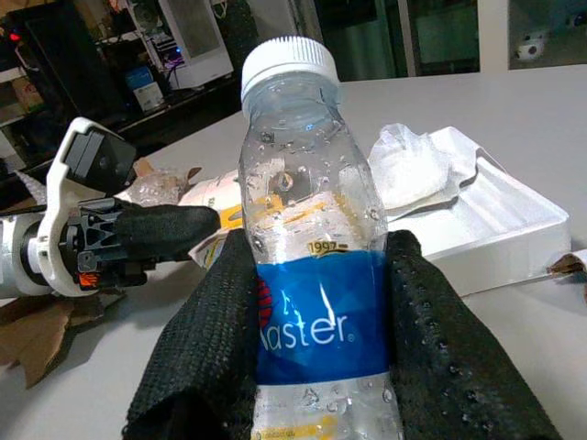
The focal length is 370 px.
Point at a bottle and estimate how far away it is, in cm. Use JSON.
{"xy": [313, 302], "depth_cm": 7.2}
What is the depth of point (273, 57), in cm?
10.0
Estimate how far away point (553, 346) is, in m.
0.15
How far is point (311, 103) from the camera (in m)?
0.10
